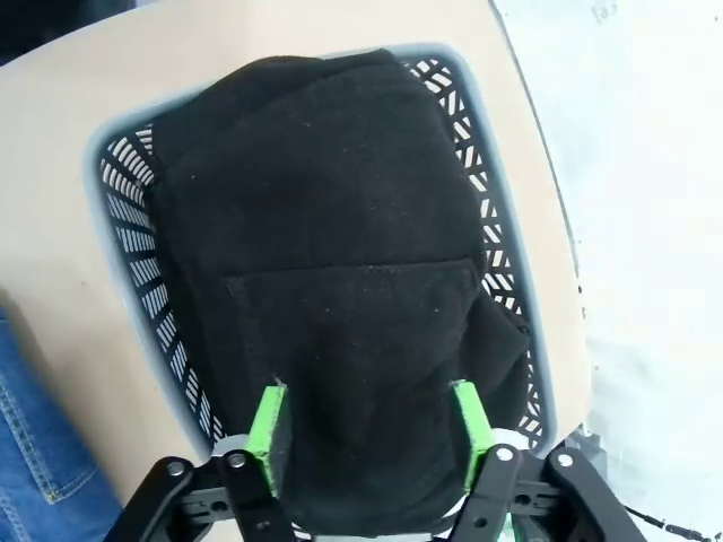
Operator: How far back from the lens is pixel [646, 289]?
Robot: 126.0 centimetres
Operator: What depth would a depth sensor at the camera report for pixel [366, 147]?
Robot: 14.6 centimetres
Operator: Depth-wise, pixel [235, 364] or pixel [87, 219]: which comes first?
Robot: Pixel [235, 364]
Operator: Where along the depth axis is pixel [536, 218], counting from the camera?
Robot: 41.7 centimetres
Operator: How far do you reckon pixel [536, 218] is from pixel [612, 334]?
Robot: 138.7 centimetres
Operator: How much is the distance from pixel [366, 147] to pixel [87, 219]?
Robot: 23.5 centimetres
